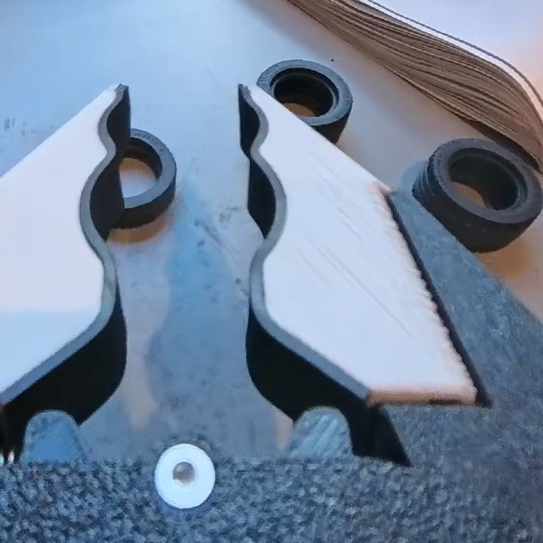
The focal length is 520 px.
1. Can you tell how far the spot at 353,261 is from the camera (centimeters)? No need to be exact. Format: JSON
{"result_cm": 9}
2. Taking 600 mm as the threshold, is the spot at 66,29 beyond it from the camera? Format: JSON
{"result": false}
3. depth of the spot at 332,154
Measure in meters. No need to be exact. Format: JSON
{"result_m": 0.11}
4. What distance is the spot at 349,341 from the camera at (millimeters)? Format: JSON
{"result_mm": 76}
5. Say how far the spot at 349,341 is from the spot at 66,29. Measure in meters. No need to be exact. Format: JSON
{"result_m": 0.25}
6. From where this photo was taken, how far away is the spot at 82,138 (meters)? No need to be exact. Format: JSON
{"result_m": 0.10}
